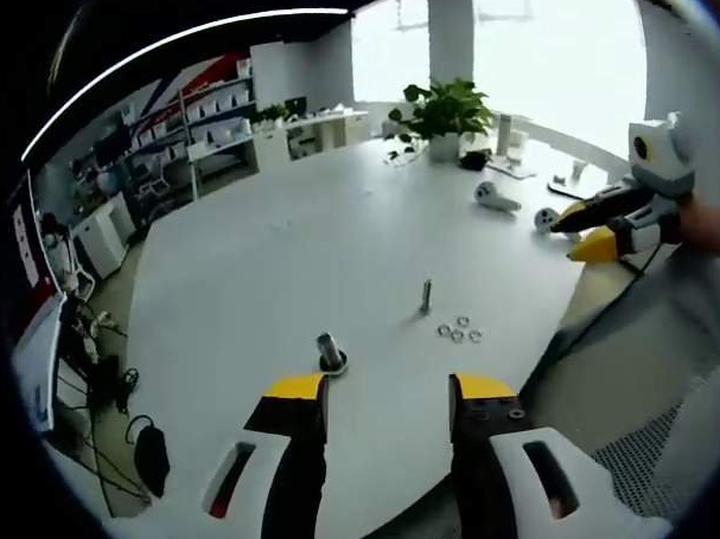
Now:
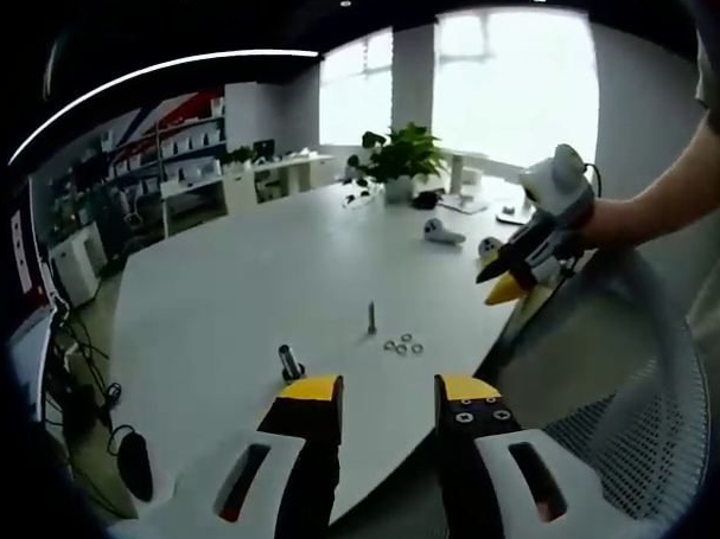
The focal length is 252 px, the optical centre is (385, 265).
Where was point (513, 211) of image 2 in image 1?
[563, 181]
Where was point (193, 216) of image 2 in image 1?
[225, 175]
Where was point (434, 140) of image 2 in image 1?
[483, 97]
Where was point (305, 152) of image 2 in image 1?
[339, 108]
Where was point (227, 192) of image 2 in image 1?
[258, 151]
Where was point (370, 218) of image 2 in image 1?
[415, 177]
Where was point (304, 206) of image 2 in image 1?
[340, 165]
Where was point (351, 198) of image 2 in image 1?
[394, 154]
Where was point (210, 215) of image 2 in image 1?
[242, 172]
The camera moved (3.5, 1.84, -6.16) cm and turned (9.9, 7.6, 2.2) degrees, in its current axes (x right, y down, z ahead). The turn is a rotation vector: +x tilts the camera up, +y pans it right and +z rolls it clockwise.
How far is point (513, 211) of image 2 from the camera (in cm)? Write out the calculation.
Match in image 1: (563, 181)
Lens distortion: too large to triangulate
Depth ~ 100.9 cm
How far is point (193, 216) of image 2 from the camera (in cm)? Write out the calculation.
Match in image 1: (225, 175)
Lens distortion: too large to triangulate
Depth ~ 365.7 cm
